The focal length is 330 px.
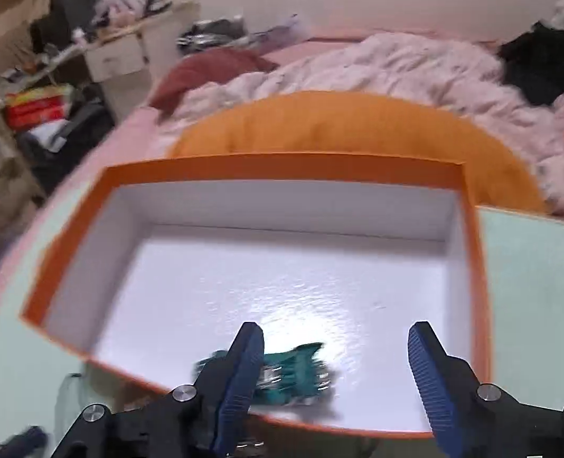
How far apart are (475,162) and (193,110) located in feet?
1.738

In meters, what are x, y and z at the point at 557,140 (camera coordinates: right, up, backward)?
(0.498, 0.177, -0.425)

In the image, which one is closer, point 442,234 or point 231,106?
point 442,234

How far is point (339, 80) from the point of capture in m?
0.588

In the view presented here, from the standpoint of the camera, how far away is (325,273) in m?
0.193

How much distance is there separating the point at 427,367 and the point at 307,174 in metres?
0.124

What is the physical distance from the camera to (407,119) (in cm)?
23.9

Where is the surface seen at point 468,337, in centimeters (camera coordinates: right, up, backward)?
(7.7, -4.6, -11.5)

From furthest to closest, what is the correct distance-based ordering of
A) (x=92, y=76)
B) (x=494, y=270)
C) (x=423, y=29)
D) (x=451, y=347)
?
(x=92, y=76), (x=423, y=29), (x=494, y=270), (x=451, y=347)

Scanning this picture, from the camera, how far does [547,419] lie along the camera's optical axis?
4.9cm

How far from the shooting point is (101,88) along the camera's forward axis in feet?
4.298

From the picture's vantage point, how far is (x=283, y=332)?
0.176 metres

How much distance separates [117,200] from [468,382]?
0.242 m

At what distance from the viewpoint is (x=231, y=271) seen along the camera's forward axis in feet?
0.686

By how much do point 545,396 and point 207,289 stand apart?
0.213 meters

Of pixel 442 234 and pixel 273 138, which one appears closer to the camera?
pixel 442 234

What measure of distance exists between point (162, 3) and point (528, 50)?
5.046ft

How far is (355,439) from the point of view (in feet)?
0.439

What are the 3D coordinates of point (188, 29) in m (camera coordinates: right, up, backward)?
(-0.462, 0.907, -1.253)

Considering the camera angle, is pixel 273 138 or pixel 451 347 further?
pixel 273 138

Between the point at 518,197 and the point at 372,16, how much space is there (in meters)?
1.205

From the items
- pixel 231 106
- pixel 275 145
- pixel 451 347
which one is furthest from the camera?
pixel 231 106

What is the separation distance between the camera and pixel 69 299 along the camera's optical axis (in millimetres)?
182
